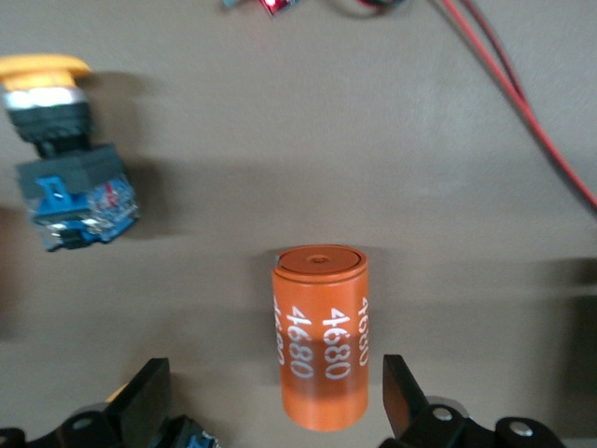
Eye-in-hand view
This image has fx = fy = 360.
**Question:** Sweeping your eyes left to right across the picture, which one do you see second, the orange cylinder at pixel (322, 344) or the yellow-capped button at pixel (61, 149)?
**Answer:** the orange cylinder

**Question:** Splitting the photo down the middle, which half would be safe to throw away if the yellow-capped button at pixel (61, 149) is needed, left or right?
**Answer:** right

